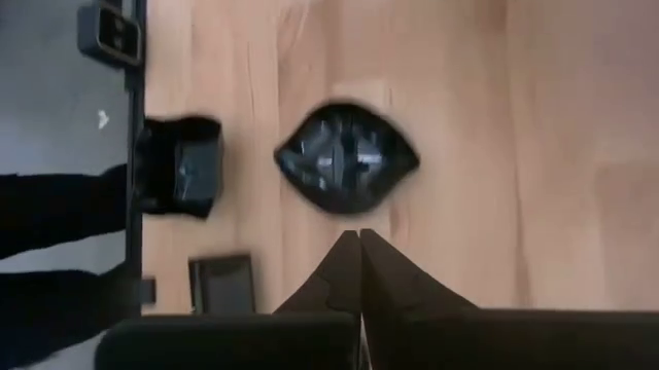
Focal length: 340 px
Moving the leaf-shaped plate at pixel (347, 170) over to the small square plate at pixel (221, 280) requires a horizontal shift in the frame to the left.
For the leaf-shaped plate at pixel (347, 170) to get to the wavy-rimmed square plate at pixel (183, 167), it must be dragged across the image to the left.
The vertical direction in the picture that takes the small square plate at pixel (221, 280) to the wavy-rimmed square plate at pixel (183, 167) is up.
The vertical direction in the picture that takes the small square plate at pixel (221, 280) to the leaf-shaped plate at pixel (347, 170) is up.
